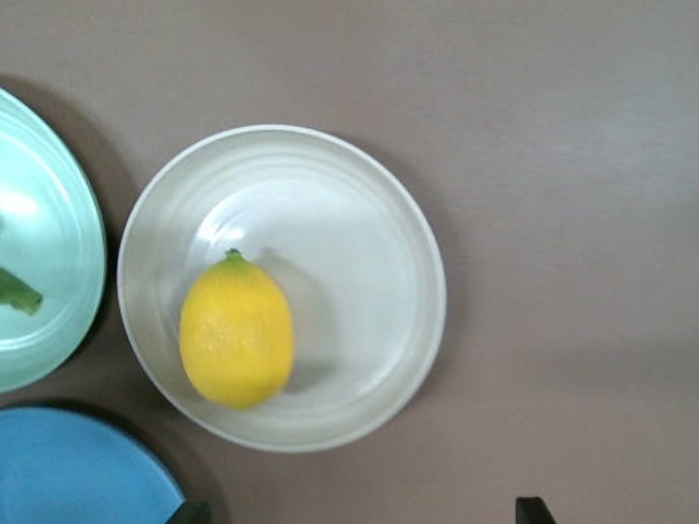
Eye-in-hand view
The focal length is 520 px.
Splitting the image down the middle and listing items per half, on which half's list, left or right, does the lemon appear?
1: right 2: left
2
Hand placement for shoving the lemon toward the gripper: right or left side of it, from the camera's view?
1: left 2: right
1
